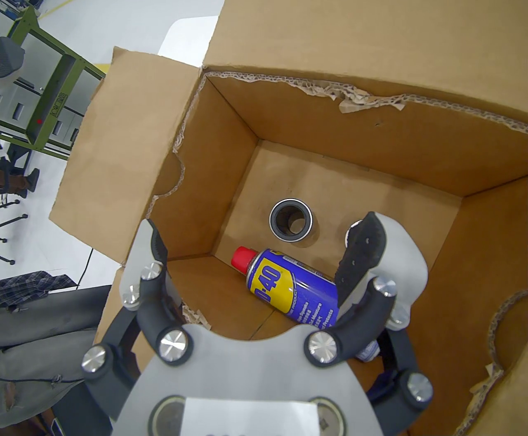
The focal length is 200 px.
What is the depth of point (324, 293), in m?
0.215
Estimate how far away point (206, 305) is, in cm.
20.1
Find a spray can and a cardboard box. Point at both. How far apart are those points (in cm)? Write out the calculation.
Spray can: at (281, 280), depth ≈ 23.1 cm
Cardboard box: at (195, 150), depth ≈ 22.7 cm
Offset across the image ≈ 18.3 cm
Depth offset = 23.1 - 22.7 = 0.4 cm
Straight-line distance = √(offset across the image² + depth offset²) = √(18.3² + 0.4²) = 18.3 cm
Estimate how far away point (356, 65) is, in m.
0.131
